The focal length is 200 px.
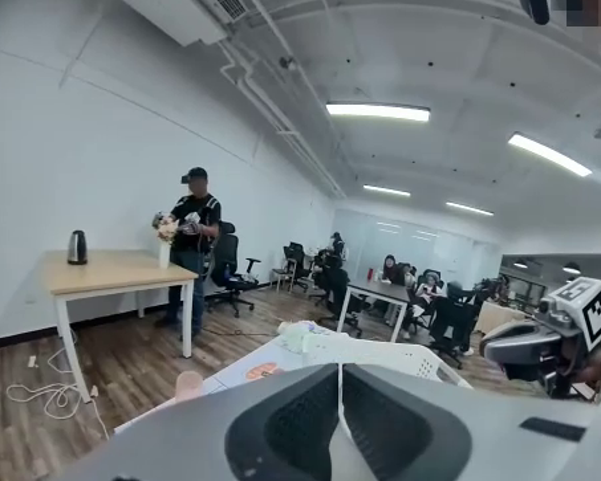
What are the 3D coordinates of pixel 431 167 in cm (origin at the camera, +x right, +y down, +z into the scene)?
(323.0, -196.1, 434.8)

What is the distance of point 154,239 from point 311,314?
2414 mm

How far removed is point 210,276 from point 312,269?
2.498 metres

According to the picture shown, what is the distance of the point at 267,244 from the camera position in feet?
13.047

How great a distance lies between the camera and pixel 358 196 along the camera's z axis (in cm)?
589.6

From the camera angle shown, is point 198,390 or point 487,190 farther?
point 487,190

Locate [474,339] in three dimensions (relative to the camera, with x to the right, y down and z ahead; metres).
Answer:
(3.376, 1.893, 2.727)

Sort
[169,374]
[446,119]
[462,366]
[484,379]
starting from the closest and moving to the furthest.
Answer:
[169,374] → [484,379] → [462,366] → [446,119]

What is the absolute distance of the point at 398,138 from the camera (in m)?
3.698

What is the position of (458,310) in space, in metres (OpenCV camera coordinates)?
(1.931, 0.832, 1.902)

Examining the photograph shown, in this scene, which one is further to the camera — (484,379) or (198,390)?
(484,379)

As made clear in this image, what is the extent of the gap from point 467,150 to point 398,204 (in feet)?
7.899

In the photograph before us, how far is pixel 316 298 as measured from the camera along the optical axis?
159.30 inches

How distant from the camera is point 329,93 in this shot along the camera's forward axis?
302.3cm

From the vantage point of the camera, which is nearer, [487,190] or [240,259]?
[240,259]

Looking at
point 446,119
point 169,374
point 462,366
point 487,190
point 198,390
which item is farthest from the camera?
point 487,190

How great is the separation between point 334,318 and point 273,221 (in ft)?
7.266

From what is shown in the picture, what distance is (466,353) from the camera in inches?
82.11

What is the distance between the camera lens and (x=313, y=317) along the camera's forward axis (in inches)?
118.81

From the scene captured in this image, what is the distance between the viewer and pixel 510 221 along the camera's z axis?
12.244 feet

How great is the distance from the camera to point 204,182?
1.839 m

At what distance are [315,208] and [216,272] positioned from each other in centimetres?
358.9

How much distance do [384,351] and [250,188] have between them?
3.251 m
